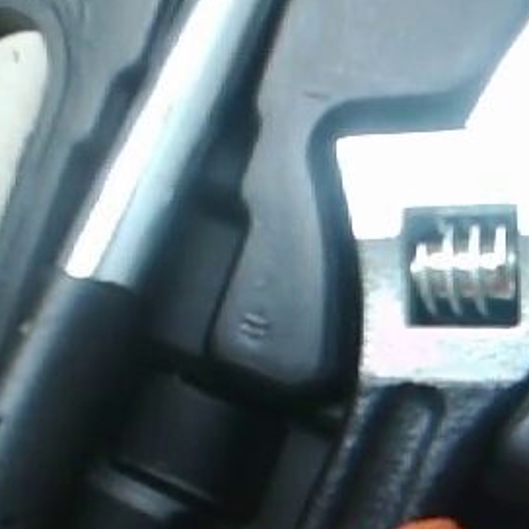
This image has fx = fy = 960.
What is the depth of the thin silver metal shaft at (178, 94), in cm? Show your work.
True size ~ 1.1 cm
Endpoints: (147, 80), (216, 113)
Apparent size = sqrt((216 - 147)**2 + (113 - 80)**2) = 76 px
Distance = focal length * true size / apparent size = 960 * 1.1 / 76 = 13.9 cm
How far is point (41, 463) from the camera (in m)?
0.128
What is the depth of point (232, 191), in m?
0.143
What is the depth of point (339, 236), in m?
0.134
